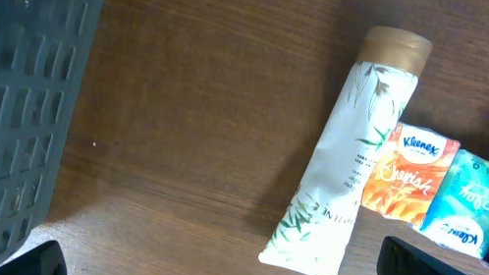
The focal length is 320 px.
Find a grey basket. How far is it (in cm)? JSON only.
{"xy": [3, 21], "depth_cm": 17.3}
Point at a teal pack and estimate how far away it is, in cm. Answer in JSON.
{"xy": [481, 187], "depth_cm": 24.4}
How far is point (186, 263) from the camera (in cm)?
30.6
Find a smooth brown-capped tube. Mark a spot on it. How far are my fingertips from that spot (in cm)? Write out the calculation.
Where the fingertips would meet: at (220, 256), depth ≈ 9.5 cm
Smooth brown-capped tube: at (396, 48), depth ≈ 23.1 cm
Forward = object depth − fingertip depth = 23.1 − 9.5 = 13.6 cm
Right of the fingertips ≈ 12.7 cm
Down from the fingertips ≈ -10.3 cm
Straight-line distance = √(forward² + right² + down²) = √(13.6² + 12.7² + (-10.3)²) = 21.3 cm
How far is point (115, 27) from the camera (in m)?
0.297
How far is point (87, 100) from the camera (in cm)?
30.4
